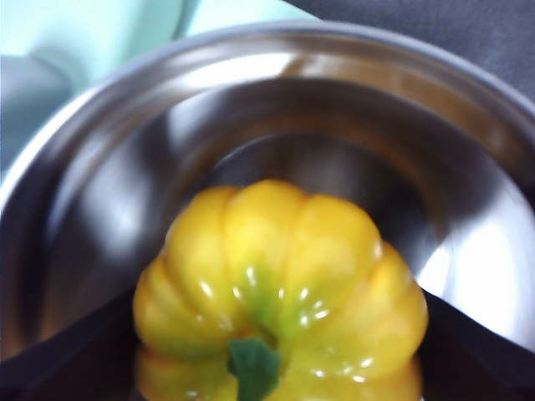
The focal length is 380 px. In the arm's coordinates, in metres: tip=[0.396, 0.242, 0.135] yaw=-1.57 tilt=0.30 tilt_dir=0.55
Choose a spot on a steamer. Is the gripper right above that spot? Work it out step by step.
Steamer: pixel (276, 101)
Going straight down, the gripper lands at: (277, 289)
Offset right in the picture: about -0.002 m
Offset up in the picture: about 0.061 m
Picture right, in the arm's axes = (cos(yaw), sin(yaw)) = (cos(-1.57), sin(-1.57)) = (0.001, -1.000)
Picture up, in the arm's axes = (-sin(yaw), cos(yaw)) = (1.000, 0.001)
Move = offset right * picture right + offset up * picture up = -0.002 * (0.001, -1.000) + 0.061 * (1.000, 0.001) = (0.061, 0.002) m
Goal = tip + move = (0.396, 0.242) + (0.061, 0.002) = (0.457, 0.244) m
Length of the move = sqrt(0.061^2 + 0.002^2) = 0.061 m
Lined up (within 0.02 m)? 0.061 >= 0.02, so no
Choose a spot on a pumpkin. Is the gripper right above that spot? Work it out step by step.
Pumpkin: pixel (280, 284)
Going straight down, the gripper lands at: (277, 289)
Offset right in the picture: about 0.007 m
Offset up in the picture: about 0.016 m
Picture right, in the arm's axes = (cos(yaw), sin(yaw)) = (cos(-1.57), sin(-1.57)) = (0.001, -1.000)
Picture up, in the arm's axes = (-sin(yaw), cos(yaw)) = (1.000, 0.001)
Move = offset right * picture right + offset up * picture up = 0.007 * (0.001, -1.000) + 0.016 * (1.000, 0.001) = (0.016, -0.007) m
Goal = tip + move = (0.396, 0.242) + (0.016, -0.007) = (0.412, 0.235) m
Length of the move = sqrt(0.016^2 + (-0.007)^2) = 0.017 m
Lined up (within 0.02 m)? 0.017 < 0.02, so yes
